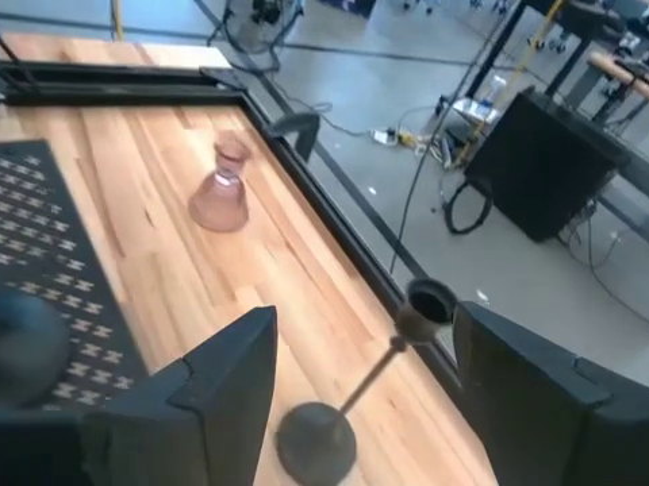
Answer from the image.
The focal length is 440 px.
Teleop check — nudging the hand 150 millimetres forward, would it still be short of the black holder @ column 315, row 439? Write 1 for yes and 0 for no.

1

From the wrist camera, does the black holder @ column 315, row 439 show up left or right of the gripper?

left

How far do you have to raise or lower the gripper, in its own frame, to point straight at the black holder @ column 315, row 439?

220 millimetres down

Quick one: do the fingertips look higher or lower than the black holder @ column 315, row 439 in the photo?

higher

